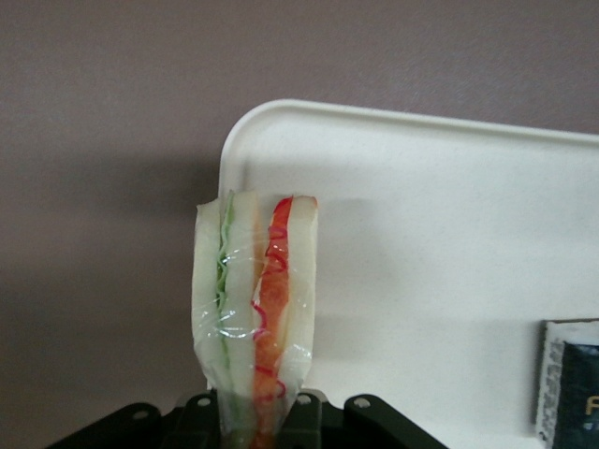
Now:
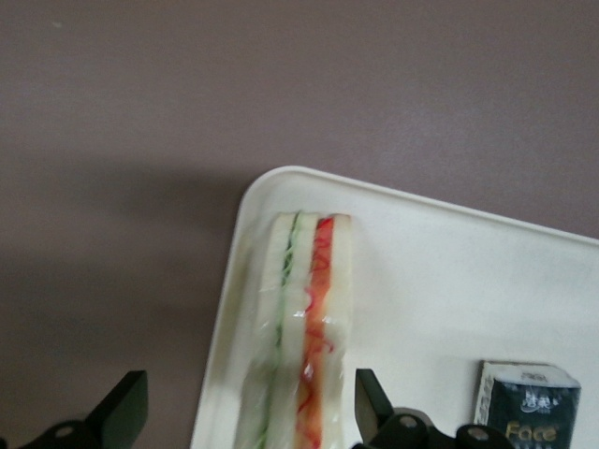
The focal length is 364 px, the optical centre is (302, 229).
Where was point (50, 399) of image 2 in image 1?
[43, 410]
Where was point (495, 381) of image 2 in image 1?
[566, 344]
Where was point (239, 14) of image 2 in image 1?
out of view
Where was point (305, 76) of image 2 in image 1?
out of view
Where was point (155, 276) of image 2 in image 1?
[136, 259]
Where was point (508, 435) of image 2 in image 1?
[589, 410]
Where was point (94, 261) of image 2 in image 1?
[64, 249]
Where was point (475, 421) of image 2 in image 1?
[541, 394]
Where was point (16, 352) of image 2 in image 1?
out of view
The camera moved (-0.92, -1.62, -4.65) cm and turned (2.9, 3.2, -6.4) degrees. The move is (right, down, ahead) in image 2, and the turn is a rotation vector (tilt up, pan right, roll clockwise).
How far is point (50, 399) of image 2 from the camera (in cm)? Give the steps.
Same point in image 1: (43, 410)
Lens distortion: small
Without the rotation = (43, 410) rotated by (-2.9, -3.2, 6.4) degrees = (-18, 409)
Disparity in x = -18 − 50 = -68 px
Pixels from centre = -18 − 302 = -320 px
Depth = (focal length × move right − pixels from centre × move ahead) ÷ disparity = (364 × (-0.92) − (-320) × (-4.65)) ÷ (-68) = (-334.88 − 1488) ÷ (-68) = -1822.88 ÷ (-68) = 26.8 cm
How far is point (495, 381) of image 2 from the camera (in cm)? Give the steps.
Same point in image 1: (566, 344)
Lens distortion: small
Without the rotation = (566, 344) rotated by (-2.9, -3.2, 6.4) degrees = (526, 387)
Disparity in x = 526 − 495 = 31 px
Pixels from centre = 526 − 302 = 224 px
Depth = (focal length × move right − pixels from centre × move ahead) ÷ disparity = (364 × (-0.92) − 224 × (-4.65)) ÷ 31 = (-334.88 − (-1041.6)) ÷ 31 = 706.72 ÷ 31 = 22.8 cm
